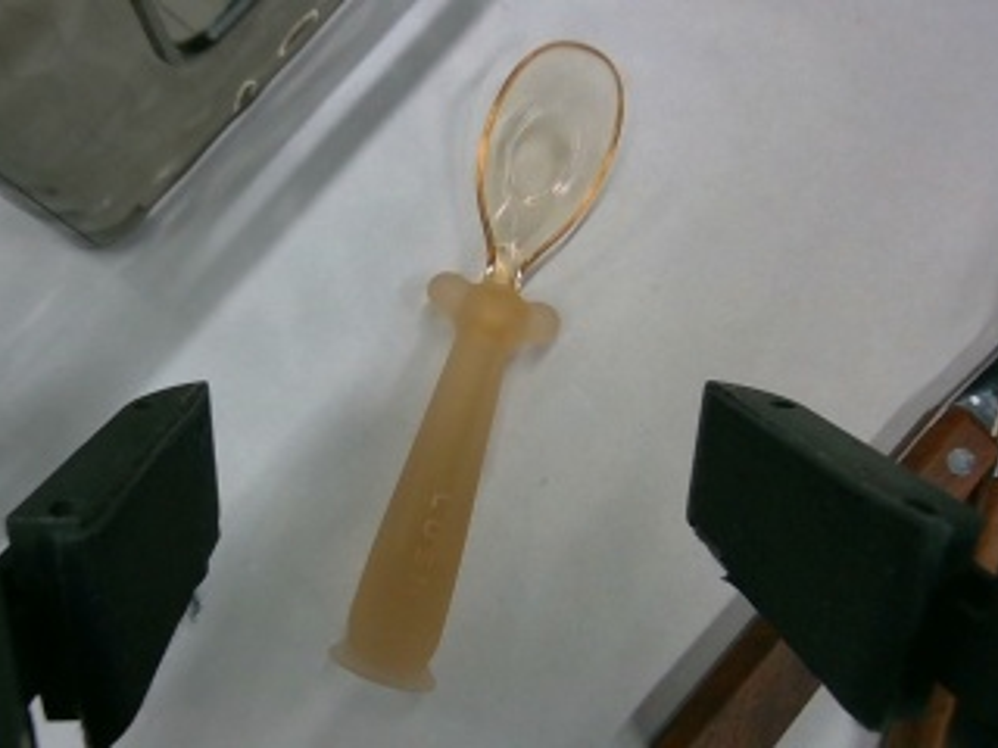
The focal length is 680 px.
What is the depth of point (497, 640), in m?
0.140
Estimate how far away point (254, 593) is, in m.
0.138
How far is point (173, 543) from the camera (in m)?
0.081
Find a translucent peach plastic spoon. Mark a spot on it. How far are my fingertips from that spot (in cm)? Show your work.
Where the fingertips would meet: pixel (459, 419), depth ≈ 11.4 cm
Translucent peach plastic spoon: pixel (550, 132), depth ≈ 15.1 cm
Forward = object depth - fingertip depth = 15.1 - 11.4 = 3.7 cm
Right of the fingertips ≈ 2.4 cm
Down from the fingertips ≈ -6.2 cm
Distance = sqrt(forward^2 + right^2 + down^2) = sqrt(3.7^2 + 2.4^2 + (-6.2)^2) = 7.6 cm
